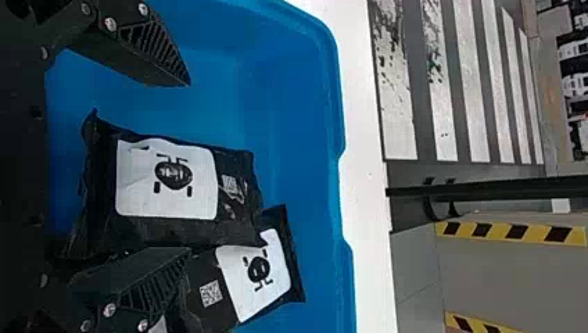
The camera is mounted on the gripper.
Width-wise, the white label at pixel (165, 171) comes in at 63 mm.
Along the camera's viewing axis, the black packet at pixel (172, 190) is 189 mm out.
